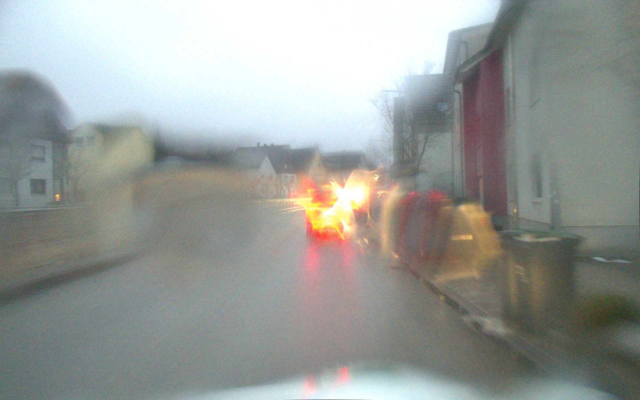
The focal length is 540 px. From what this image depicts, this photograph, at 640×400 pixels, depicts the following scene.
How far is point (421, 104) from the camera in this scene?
17979 mm

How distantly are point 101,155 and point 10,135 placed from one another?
15.0 meters

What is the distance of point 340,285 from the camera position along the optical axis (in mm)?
9685

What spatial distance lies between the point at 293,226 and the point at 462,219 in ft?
28.1

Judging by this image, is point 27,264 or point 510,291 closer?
point 510,291

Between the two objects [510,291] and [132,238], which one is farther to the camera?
[132,238]

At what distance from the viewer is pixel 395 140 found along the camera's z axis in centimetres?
1866

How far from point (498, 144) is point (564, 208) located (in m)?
8.85

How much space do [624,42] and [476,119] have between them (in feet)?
64.0

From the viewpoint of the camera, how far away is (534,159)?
53.4ft

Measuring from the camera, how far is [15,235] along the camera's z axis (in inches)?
376

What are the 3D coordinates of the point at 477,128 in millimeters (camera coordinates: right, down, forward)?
(6768, -2881, 23973)

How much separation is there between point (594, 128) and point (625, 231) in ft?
7.88

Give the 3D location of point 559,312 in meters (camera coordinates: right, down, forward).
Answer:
(2.57, 1.21, 5.91)

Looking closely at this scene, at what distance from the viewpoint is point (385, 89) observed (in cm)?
1809

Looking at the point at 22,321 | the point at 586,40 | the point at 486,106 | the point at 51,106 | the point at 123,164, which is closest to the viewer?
the point at 586,40

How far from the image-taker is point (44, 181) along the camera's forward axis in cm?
4621

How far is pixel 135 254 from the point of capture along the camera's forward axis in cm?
1309

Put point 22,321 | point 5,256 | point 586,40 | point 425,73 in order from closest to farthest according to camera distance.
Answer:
point 586,40
point 22,321
point 5,256
point 425,73

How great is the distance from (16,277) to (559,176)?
462 inches

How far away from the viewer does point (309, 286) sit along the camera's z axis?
947 cm

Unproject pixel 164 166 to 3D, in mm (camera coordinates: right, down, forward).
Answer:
(-22319, -4034, 74773)

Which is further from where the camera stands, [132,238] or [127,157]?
[127,157]
